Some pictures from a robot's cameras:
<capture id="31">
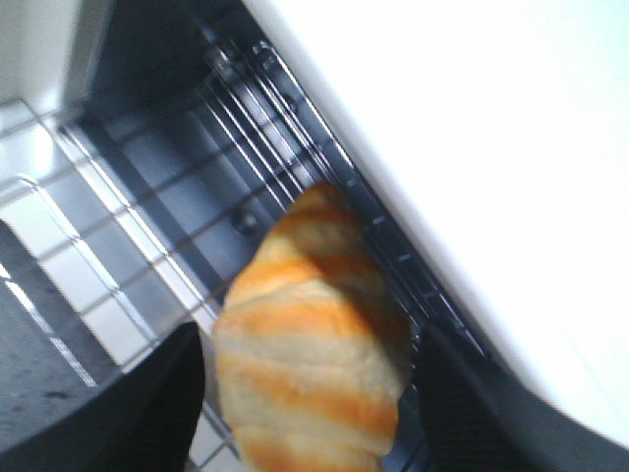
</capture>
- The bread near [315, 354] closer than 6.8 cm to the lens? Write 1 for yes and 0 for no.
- 0
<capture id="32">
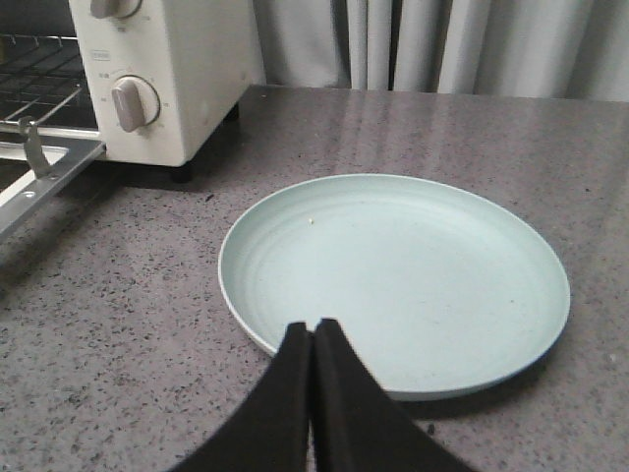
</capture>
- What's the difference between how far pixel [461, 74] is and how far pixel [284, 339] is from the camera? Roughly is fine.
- roughly 52 cm
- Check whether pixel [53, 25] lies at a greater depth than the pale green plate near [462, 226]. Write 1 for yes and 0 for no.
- 1
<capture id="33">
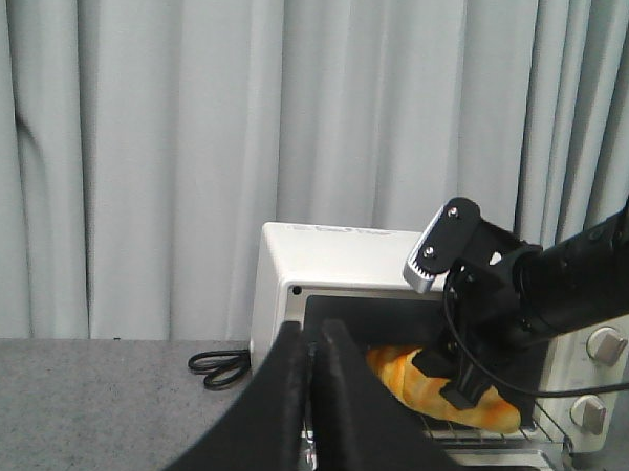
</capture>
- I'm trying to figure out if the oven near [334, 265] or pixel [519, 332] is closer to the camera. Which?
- pixel [519, 332]
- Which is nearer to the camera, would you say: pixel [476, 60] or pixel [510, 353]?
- pixel [510, 353]
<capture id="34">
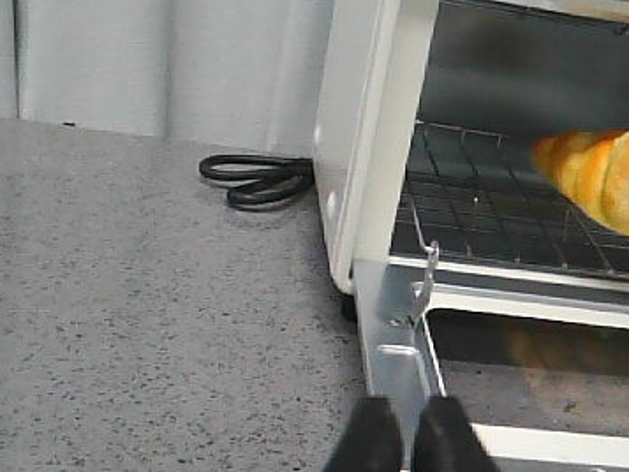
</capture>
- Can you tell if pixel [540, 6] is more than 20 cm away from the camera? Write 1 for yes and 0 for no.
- 1
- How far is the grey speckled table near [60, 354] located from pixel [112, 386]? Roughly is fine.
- roughly 3 cm
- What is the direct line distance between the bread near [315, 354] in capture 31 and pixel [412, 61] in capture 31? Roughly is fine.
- roughly 10 cm
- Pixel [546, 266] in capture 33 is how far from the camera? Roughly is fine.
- roughly 34 cm
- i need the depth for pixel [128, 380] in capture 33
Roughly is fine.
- roughly 63 cm
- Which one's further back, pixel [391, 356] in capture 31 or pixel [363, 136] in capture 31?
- pixel [391, 356] in capture 31
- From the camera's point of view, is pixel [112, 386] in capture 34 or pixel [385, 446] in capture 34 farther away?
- pixel [112, 386] in capture 34
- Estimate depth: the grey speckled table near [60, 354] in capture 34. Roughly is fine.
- roughly 40 cm
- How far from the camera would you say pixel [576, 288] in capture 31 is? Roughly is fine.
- roughly 11 cm
